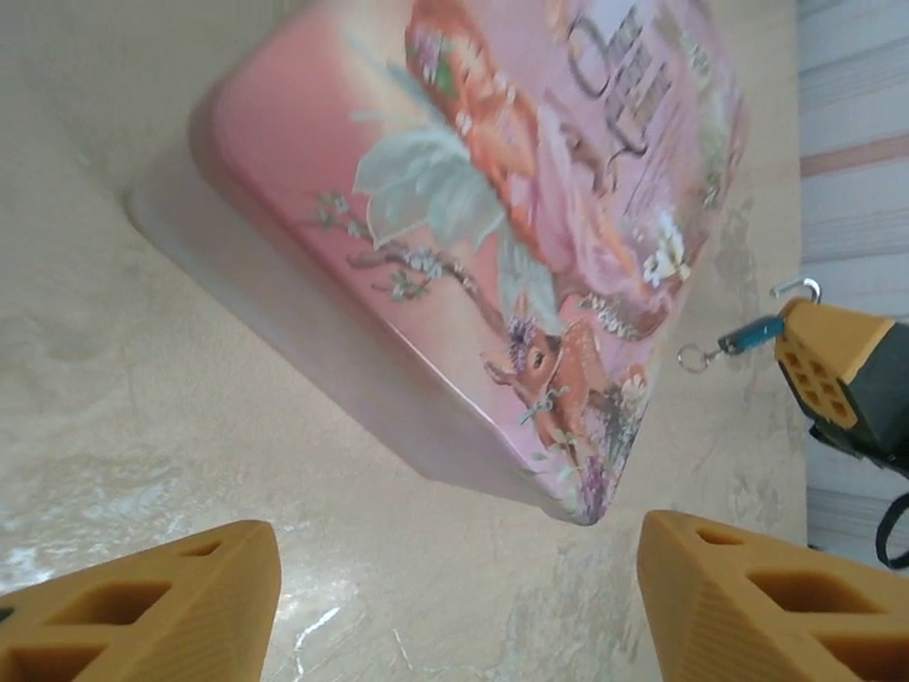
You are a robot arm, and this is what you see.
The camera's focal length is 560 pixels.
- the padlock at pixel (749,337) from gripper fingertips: 23.8 centimetres
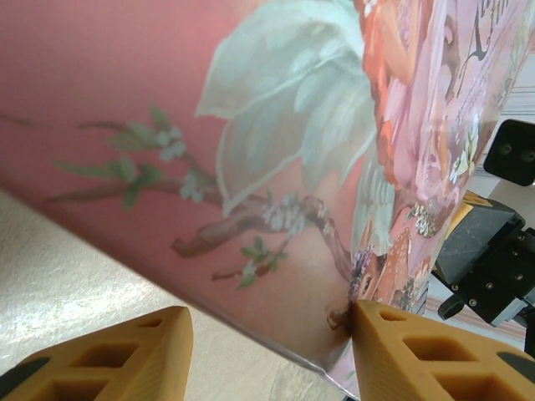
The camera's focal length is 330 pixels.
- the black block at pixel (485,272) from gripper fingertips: 18.5 centimetres
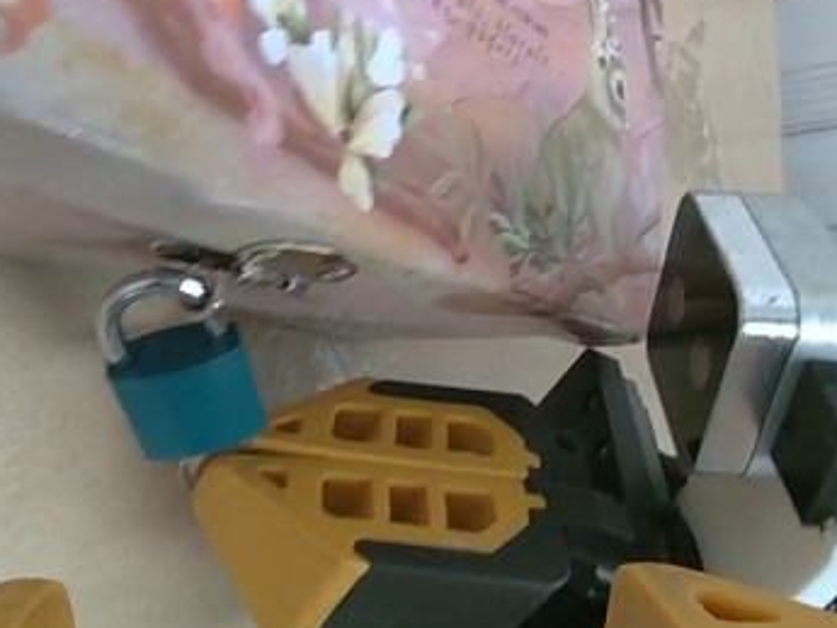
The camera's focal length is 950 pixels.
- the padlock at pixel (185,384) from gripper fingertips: 8.0 centimetres
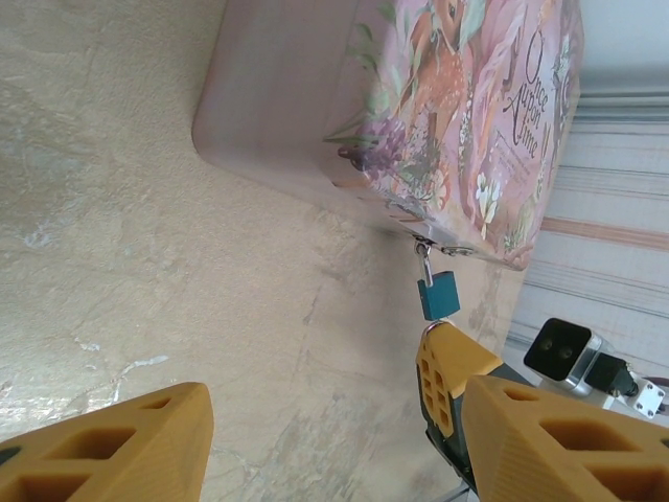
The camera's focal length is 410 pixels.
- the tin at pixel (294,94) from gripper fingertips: 9.4 centimetres
